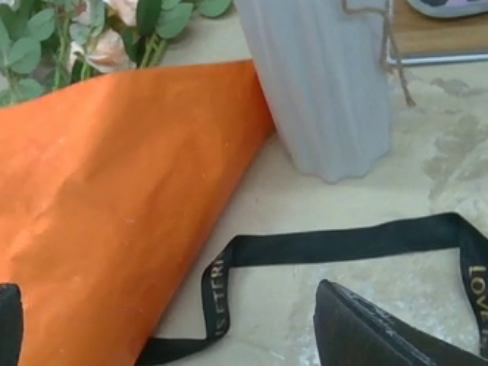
Estimate how far the vase located at [315, 50] sits to the left or right of the gripper tips. Report lengths in centimeters.
About 7.8 centimetres right, I think.
Approach-axis distance from fingertips to the vase located at [315, 50], please. Report lengths in centimeters.
19.0 centimetres forward.
